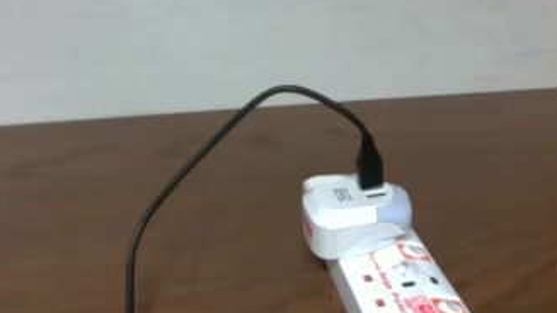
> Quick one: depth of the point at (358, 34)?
614 millimeters.
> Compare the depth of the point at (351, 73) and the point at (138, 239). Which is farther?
The point at (351, 73).
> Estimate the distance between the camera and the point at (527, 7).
632 millimeters.
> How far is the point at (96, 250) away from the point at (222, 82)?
268 millimeters.
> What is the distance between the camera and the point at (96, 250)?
402 millimeters.
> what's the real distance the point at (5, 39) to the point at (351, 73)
355 millimeters.
